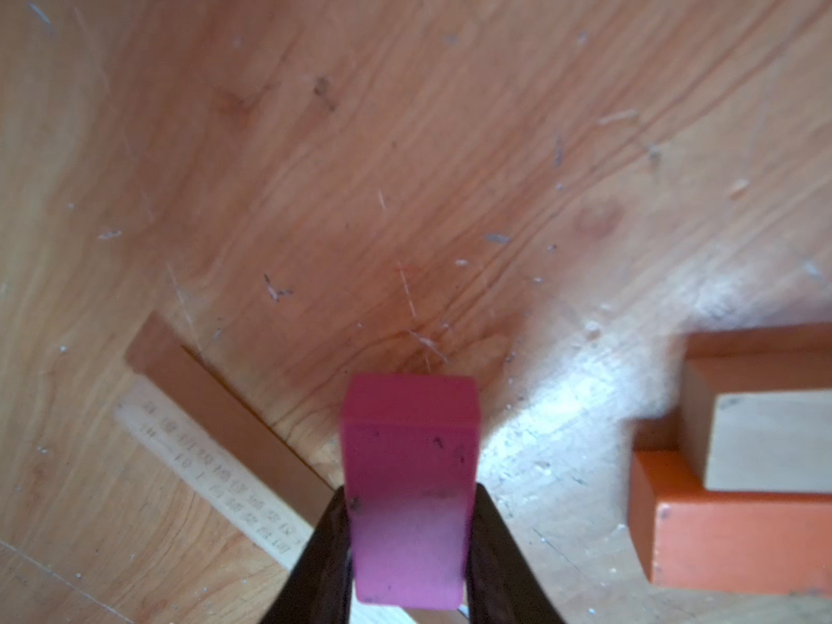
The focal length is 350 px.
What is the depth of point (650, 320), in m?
0.080
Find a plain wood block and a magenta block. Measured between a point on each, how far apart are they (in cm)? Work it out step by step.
Plain wood block: pixel (792, 421), depth: about 7.0 cm
Magenta block: pixel (410, 417), depth: about 7.0 cm
Offset across the image: about 7.6 cm
Depth offset = 7.0 - 7.0 = 0.0 cm
Straight-line distance = sqrt(offset across the image^2 + depth offset^2) = sqrt(7.6^2 + 0.0^2) = 7.6 cm
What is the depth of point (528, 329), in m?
0.086
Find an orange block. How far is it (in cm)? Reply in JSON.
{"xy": [819, 544], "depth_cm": 7.6}
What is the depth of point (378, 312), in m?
0.092
